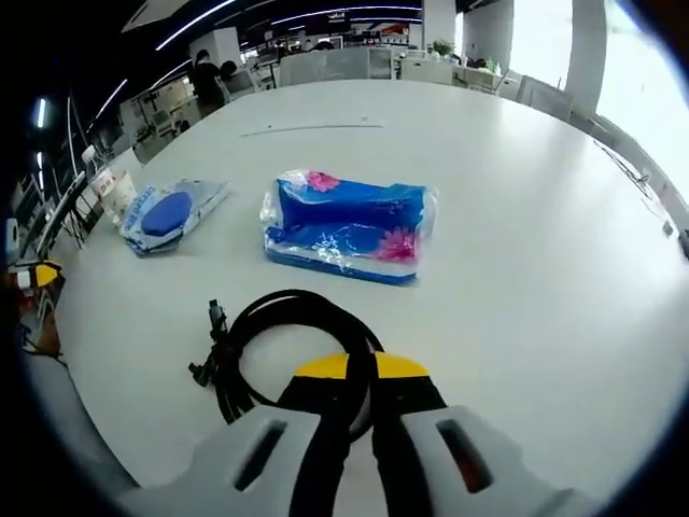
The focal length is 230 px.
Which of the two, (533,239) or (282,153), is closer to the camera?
(533,239)

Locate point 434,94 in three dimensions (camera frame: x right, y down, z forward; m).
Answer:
(0.254, -0.511, 0.581)

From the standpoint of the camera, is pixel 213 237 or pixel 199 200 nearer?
pixel 213 237

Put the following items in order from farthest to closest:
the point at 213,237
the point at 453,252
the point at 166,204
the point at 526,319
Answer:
the point at 166,204 > the point at 213,237 > the point at 453,252 > the point at 526,319

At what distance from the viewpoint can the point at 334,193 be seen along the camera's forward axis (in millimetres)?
228

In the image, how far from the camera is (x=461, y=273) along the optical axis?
17.1cm

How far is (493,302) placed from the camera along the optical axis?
0.496 ft

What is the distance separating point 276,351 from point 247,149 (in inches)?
14.60

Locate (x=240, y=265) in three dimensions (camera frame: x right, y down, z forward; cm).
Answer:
(-10.5, 1.3, 18.9)

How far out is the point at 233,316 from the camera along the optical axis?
0.157 meters

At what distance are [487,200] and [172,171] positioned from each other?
1.957 feet

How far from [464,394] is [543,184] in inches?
12.76

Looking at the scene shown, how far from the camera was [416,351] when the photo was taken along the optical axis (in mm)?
135

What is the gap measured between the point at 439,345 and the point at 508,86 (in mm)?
3438

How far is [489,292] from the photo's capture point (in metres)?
0.157

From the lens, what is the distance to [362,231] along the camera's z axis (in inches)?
7.13

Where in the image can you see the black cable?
[282, 334]

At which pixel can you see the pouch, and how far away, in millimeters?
(167, 213), 229 millimeters

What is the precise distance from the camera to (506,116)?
1.580ft
